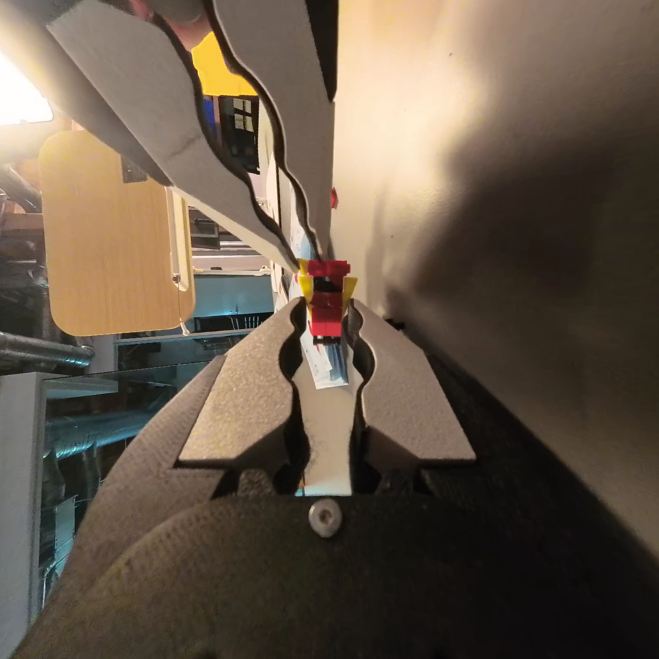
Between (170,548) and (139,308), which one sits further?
(139,308)

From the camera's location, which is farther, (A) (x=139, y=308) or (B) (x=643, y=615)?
(A) (x=139, y=308)

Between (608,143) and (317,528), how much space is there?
9.1 cm

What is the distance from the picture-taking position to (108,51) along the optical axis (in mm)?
73

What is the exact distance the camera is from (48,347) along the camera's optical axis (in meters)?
2.537

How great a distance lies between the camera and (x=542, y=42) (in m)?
0.063

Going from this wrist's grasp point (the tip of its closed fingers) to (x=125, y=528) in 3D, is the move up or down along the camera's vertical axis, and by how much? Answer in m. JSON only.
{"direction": "down", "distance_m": 0.052}

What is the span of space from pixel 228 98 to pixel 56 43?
105.49 inches

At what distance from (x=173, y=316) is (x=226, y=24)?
17.76 inches

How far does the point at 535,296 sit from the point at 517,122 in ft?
0.146

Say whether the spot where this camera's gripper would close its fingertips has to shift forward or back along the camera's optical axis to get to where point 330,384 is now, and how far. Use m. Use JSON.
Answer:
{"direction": "forward", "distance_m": 0.090}

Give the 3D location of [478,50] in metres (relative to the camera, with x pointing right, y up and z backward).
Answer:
(0.043, 0.080, -0.079)

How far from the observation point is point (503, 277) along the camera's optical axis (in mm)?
77

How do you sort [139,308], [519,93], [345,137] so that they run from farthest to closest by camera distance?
[139,308], [345,137], [519,93]

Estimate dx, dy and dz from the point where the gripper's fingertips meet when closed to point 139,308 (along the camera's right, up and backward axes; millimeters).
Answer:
(-315, 20, -306)

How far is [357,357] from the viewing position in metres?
0.109

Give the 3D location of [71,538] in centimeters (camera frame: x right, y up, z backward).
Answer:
(-263.4, -213.4, -282.0)

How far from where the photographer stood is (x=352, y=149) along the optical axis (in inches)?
6.51

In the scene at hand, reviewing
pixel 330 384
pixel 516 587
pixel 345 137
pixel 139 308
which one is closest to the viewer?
pixel 516 587

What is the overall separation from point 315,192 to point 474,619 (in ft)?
0.404

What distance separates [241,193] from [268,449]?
90 mm

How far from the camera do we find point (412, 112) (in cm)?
10.9

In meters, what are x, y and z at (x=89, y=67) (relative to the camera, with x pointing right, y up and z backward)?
(-0.064, 0.070, -0.074)

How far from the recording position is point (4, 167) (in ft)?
7.659

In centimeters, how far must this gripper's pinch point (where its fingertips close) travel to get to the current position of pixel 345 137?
10.8

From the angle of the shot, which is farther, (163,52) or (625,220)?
(163,52)

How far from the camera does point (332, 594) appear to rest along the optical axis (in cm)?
4.2
